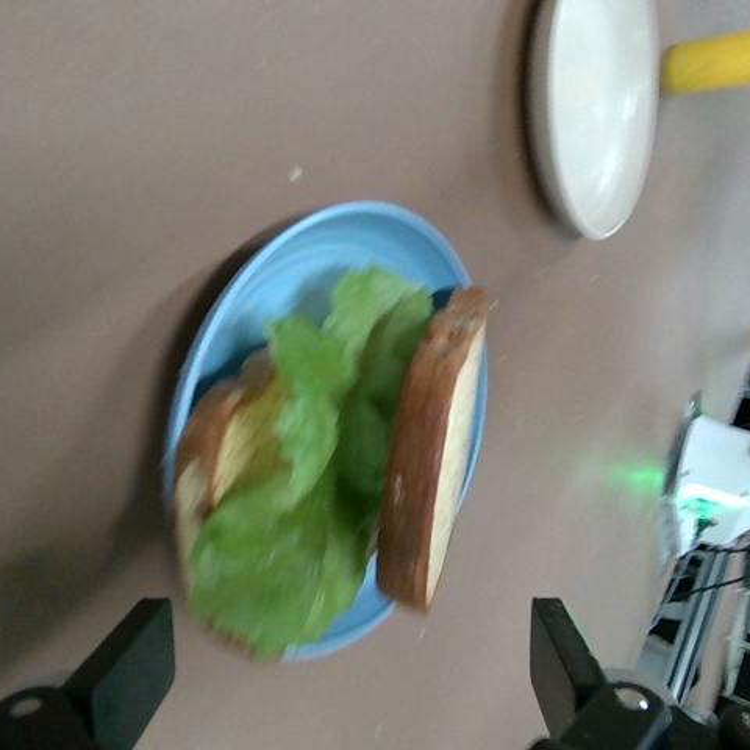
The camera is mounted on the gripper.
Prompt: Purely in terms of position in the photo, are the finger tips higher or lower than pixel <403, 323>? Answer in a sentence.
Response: The finger tips are lower in the photo.

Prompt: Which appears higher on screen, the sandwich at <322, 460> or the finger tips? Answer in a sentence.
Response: The sandwich at <322, 460> is higher in the picture.

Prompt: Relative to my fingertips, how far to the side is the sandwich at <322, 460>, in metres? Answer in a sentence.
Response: Lining my fingers up with the sandwich at <322, 460> takes a sideways move of 0.015 metres left.

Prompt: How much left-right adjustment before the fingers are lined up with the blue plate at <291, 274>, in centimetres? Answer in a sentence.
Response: Lining my fingers up with the blue plate at <291, 274> takes a sideways move of 3.3 centimetres left.

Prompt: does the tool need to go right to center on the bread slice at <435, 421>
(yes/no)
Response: Yes

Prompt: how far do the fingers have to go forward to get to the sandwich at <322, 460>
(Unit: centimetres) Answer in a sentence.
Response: The fingertips would draw level with the sandwich at <322, 460> after a forward move of 5.5 centimetres.

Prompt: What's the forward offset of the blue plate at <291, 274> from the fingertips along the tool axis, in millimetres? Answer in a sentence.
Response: Along the gripper's pointing direction, the blue plate at <291, 274> lies ahead of the fingertips by 101 millimetres.

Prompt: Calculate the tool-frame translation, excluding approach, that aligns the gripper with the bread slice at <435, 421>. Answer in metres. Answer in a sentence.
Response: To center the bread slice at <435, 421> on the tool axis, the gripper moves 0.024 metres right and 0.046 metres up.

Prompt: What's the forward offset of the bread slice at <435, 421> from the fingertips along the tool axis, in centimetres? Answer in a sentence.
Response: The bread slice at <435, 421> lies ahead of the gripper tips, along the gripper axis, by 4.1 centimetres.

